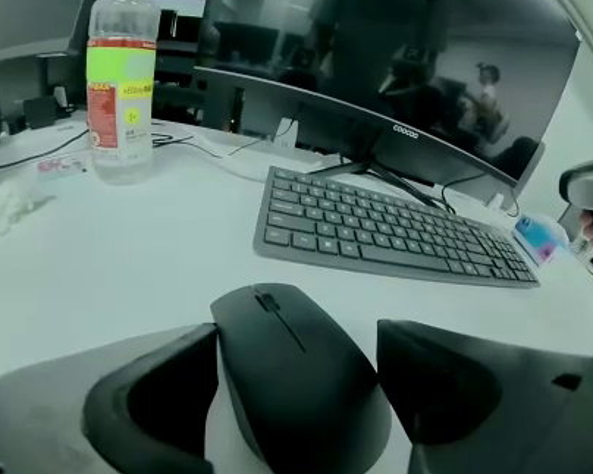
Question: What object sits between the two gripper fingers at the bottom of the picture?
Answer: A dark computer mouse

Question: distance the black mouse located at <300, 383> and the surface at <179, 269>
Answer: Around 101 millimetres.

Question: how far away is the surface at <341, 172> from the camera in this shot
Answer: Around 350 millimetres.

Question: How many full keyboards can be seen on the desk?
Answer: One

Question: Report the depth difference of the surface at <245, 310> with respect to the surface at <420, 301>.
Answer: Around -56 millimetres.

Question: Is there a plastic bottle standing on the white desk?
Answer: Yes, there is.

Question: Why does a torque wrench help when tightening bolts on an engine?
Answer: It lets you tighten each bolt to a set torque, so it is neither too loose nor overtightened.

